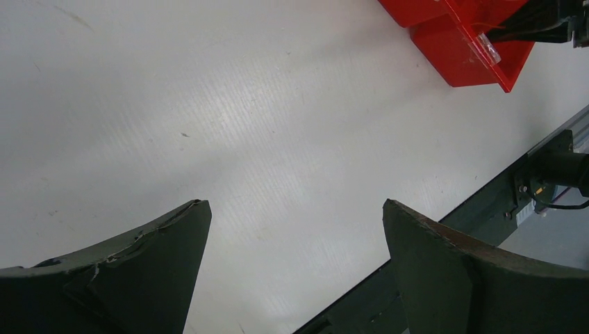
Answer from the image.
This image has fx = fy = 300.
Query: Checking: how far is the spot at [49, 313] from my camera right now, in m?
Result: Somewhere near 0.055 m.
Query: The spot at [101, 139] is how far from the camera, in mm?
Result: Depth: 245 mm.
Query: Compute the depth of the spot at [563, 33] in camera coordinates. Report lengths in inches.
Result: 12.3 in, roughly.
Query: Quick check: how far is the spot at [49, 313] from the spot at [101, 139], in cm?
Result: Just about 22.8 cm.
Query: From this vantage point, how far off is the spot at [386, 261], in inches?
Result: It's about 16.6 in away.
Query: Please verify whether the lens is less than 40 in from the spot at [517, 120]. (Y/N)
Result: Y
